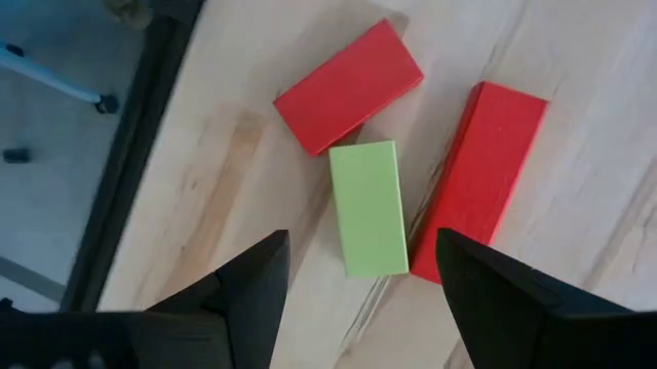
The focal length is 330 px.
Depth-wise, along the approach, the red block seen at (371, 72) lies in front of the fingers by 59 millimeters.
The lateral and vertical move bringing the gripper in line with the red block seen at (371, 72) is 5 millimeters to the right and 51 millimeters up.
The distance from the fingertips to the yellow-green block seen at (363, 163) is 48 millimeters.
